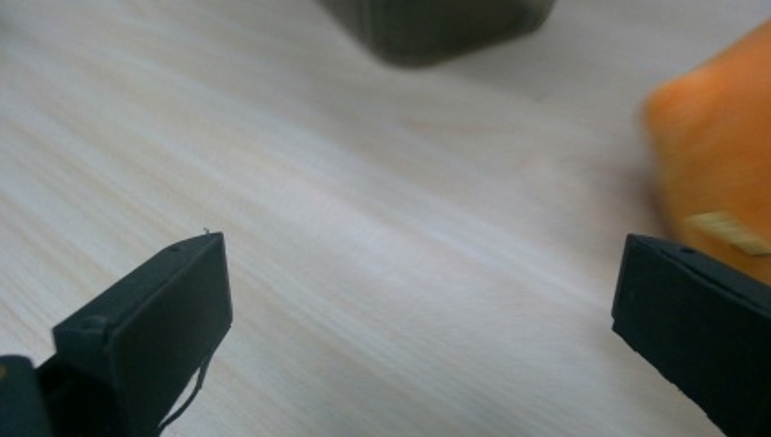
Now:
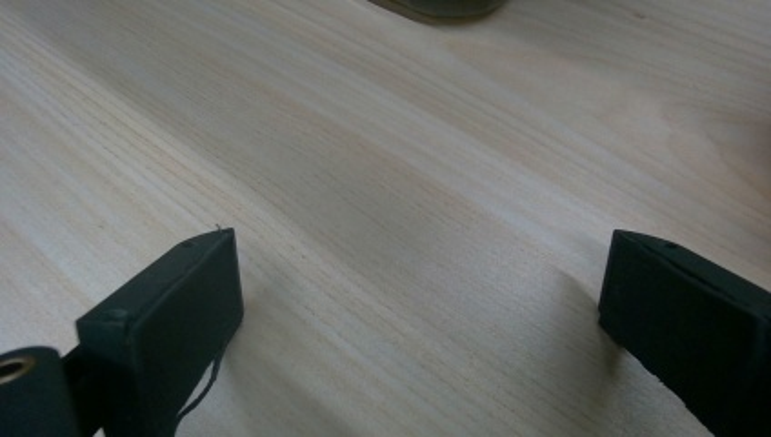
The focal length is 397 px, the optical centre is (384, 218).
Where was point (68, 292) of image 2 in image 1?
hidden
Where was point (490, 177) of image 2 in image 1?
[436, 214]
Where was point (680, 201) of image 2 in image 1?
[568, 223]
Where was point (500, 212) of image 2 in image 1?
[444, 237]
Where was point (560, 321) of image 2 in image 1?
[486, 307]
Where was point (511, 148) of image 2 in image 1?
[451, 193]
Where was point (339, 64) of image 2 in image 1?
[326, 139]
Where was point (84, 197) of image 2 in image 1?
[145, 241]
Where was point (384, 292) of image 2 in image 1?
[364, 295]
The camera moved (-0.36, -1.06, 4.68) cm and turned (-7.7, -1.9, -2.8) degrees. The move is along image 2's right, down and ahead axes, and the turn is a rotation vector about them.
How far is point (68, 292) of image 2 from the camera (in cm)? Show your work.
Match in image 1: hidden, so can't triangulate
Depth by eye ≈ 10.1 cm
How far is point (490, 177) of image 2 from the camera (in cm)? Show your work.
Match in image 1: (436, 214)
Lens distortion: small
Corrected for the turn = (436, 214) rotated by (7.7, 1.9, 2.8) degrees = (452, 163)
Parallax in x = 452 - 490 = -38 px
Pixels from centre = 452 - 384 = 68 px
Depth = (focal length * move right - pixels from centre * move ahead) / parallax = (397 * (-0.36) - 68 * 4.68) / (-38) = (-142.92 - 318.24) / (-38) = -461.16 / (-38) = 12.1 cm
